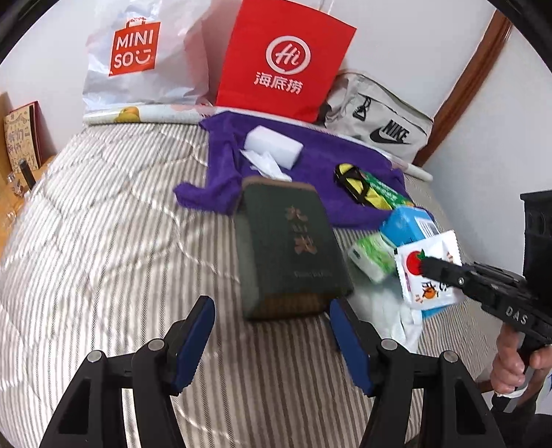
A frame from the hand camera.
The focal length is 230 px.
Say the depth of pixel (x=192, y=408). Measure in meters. 0.118 meters.
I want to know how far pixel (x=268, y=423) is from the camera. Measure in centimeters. 12.6 centimeters.
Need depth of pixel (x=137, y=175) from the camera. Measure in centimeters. 24.8 centimeters.
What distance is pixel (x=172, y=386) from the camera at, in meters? 0.056 meters.
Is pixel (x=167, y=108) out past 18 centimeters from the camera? Yes.
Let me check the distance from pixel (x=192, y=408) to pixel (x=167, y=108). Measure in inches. 16.2 inches.
